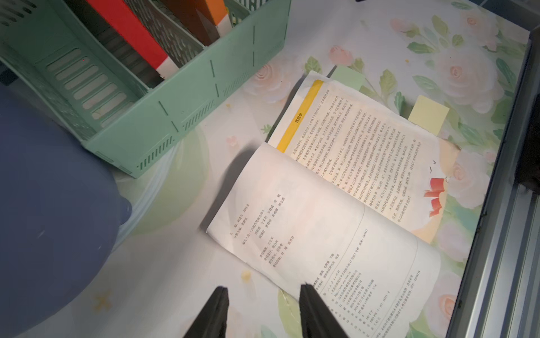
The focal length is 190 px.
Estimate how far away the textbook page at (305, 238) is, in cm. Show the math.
Actual size: about 26.5 cm
Edge pixels: (230, 191), (420, 310)
Apparent size = sqrt((420 - 230)^2 + (310 - 191)^2) = 224 px
Depth = focal length * actual size / apparent size = 190 * 26.5 / 224 = 22.5 cm
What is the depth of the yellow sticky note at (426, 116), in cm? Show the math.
Actual size: about 4.7 cm
Edge pixels: (422, 127), (434, 101)
Apparent size = sqrt((434 - 422)^2 + (127 - 101)^2) = 29 px
Depth = focal length * actual size / apparent size = 190 * 4.7 / 29 = 30.8 cm
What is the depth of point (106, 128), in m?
0.178
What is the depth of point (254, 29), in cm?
23.7
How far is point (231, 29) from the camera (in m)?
0.214
